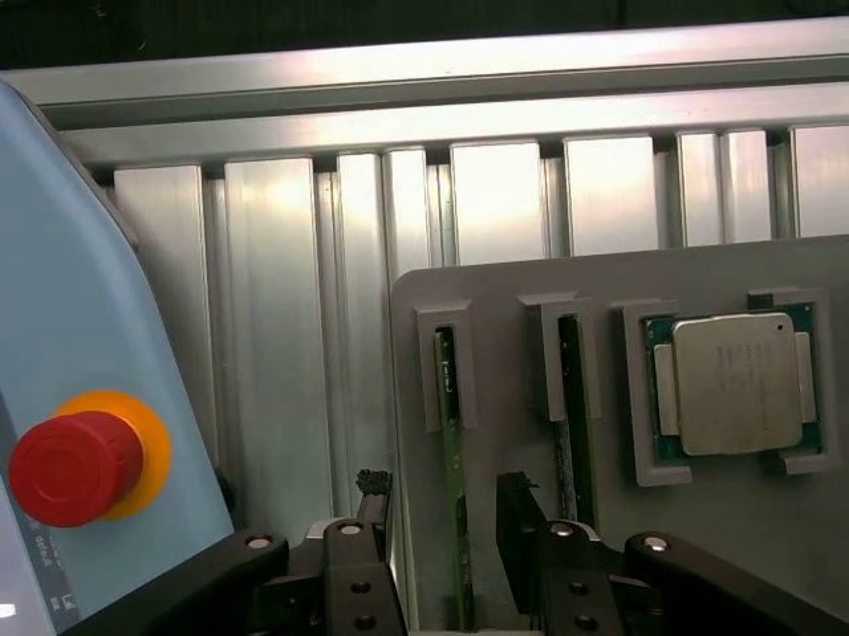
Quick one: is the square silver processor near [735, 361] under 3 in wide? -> Yep
